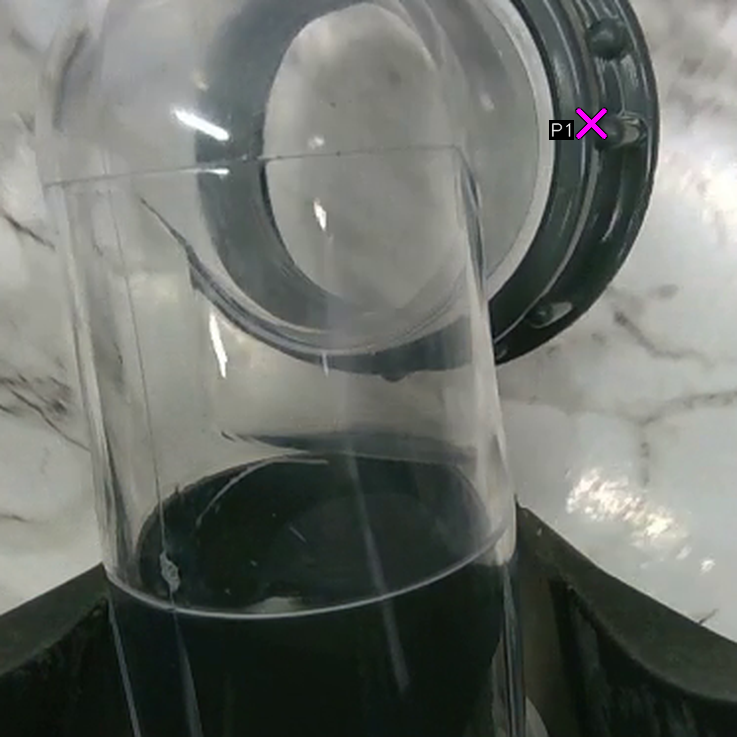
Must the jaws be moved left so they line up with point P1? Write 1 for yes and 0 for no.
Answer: 0
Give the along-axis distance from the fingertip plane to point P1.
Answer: Around 5 cm to go.
